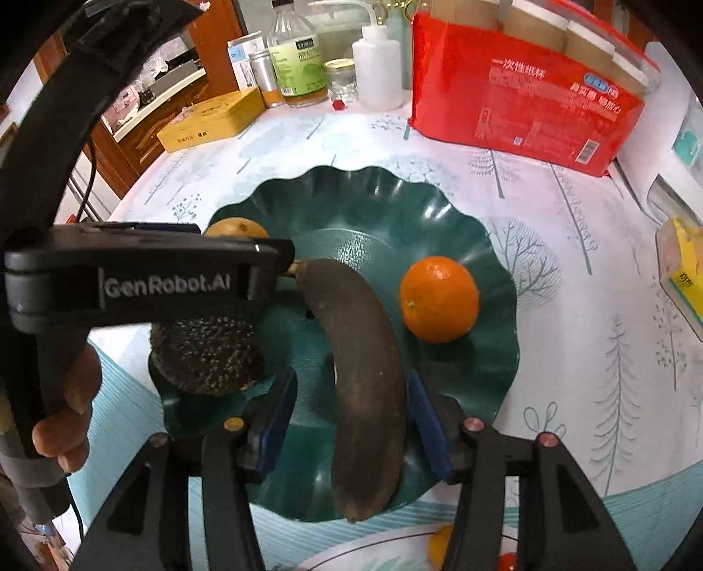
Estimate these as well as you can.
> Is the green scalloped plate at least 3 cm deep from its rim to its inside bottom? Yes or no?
no
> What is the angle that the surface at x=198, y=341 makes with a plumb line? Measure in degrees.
approx. 63°
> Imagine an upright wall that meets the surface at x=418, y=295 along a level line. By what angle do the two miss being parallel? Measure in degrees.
approx. 46°
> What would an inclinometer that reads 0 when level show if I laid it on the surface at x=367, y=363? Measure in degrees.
approx. 5°
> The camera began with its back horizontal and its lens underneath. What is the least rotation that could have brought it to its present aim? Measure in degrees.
approx. 30°
